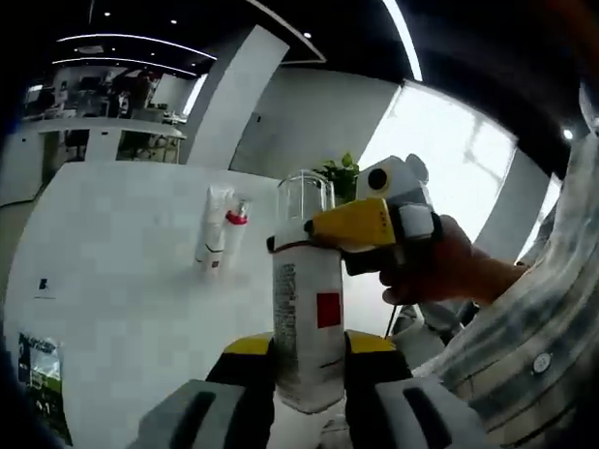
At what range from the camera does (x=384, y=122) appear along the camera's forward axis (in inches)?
88.97

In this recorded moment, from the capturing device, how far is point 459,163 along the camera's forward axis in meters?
1.79

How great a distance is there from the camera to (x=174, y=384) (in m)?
0.16

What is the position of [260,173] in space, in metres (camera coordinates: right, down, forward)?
(-0.636, -0.839, 3.258)

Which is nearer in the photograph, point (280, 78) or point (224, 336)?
point (224, 336)

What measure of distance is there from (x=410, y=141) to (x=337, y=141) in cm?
97.6

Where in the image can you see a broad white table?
(123,285)

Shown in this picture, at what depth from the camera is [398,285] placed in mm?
180

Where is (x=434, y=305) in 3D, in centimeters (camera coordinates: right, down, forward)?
(80.2, 46.7, 95.6)

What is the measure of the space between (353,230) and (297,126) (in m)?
3.17

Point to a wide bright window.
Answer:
(452, 179)

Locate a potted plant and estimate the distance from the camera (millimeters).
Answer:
[338, 174], 1054 millimeters

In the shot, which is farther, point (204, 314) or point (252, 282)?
point (252, 282)

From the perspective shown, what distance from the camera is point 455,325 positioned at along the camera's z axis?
927mm

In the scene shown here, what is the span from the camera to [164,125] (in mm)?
2229

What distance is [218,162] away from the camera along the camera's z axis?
2661 millimetres

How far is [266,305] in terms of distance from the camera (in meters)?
0.38

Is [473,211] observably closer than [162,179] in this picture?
No

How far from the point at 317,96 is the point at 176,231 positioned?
119.95 inches

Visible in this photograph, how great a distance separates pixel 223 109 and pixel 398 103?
2277 millimetres
